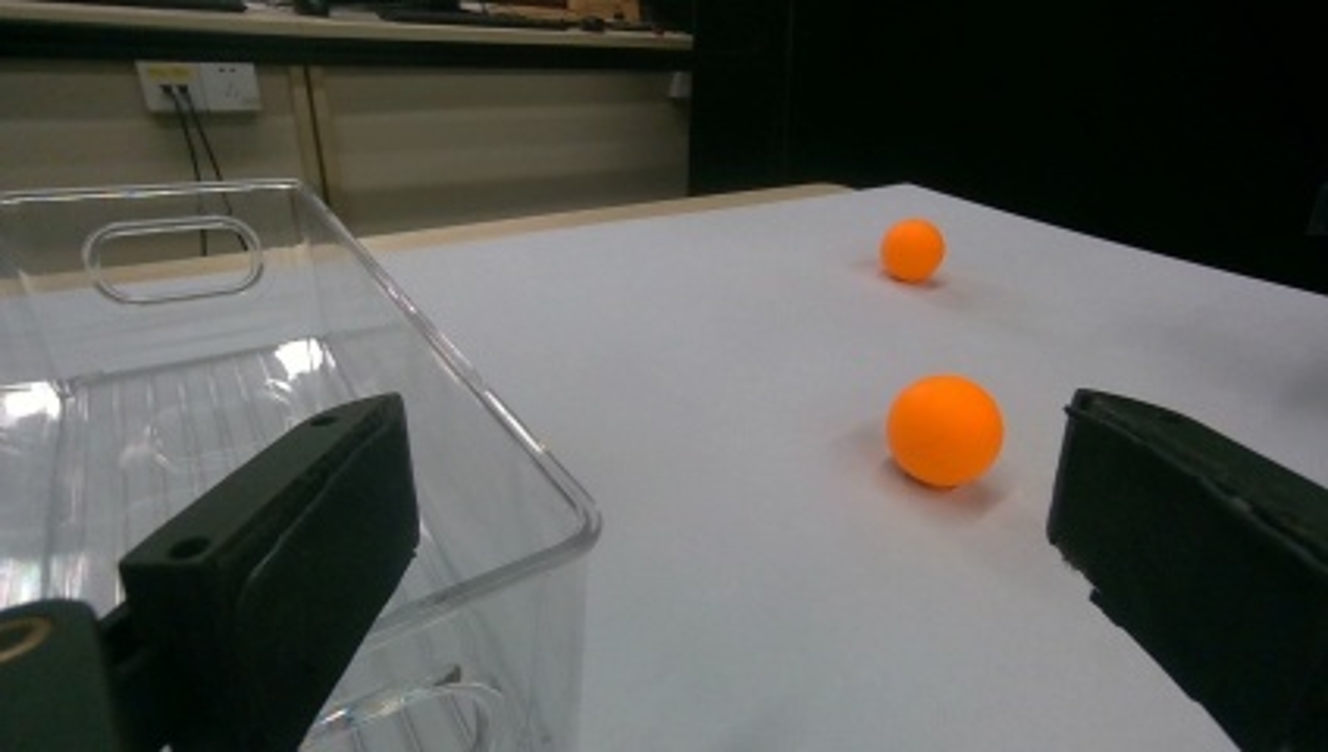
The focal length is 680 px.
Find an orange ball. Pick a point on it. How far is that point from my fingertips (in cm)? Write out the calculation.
Where the fingertips would meet: at (722, 421), depth ~ 11.4 cm
Orange ball: at (944, 421), depth ~ 23.2 cm
Forward = object depth - fingertip depth = 23.2 - 11.4 = 11.8 cm
Right of the fingertips ~ 8.6 cm
Down from the fingertips ~ 0.8 cm
Total distance = sqrt(forward**2 + right**2 + down**2) = sqrt(11.8**2 + 8.6**2 + 0.8**2) = 14.6 cm
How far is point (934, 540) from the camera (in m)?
0.227
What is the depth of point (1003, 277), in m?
0.468
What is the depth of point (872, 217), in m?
0.569
